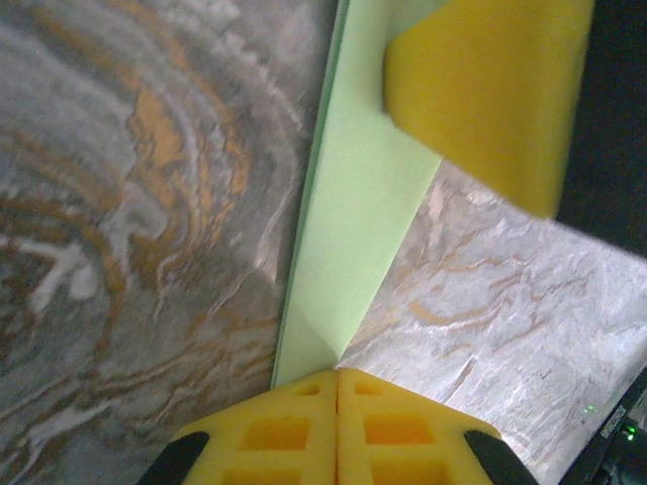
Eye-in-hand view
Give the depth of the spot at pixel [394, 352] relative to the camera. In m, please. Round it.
0.11
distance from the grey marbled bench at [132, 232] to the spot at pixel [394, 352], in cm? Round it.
7
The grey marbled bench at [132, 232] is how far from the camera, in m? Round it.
0.06
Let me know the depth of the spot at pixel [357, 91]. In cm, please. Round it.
7
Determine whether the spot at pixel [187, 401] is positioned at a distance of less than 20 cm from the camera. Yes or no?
Yes
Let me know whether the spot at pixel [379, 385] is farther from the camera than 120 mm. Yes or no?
No
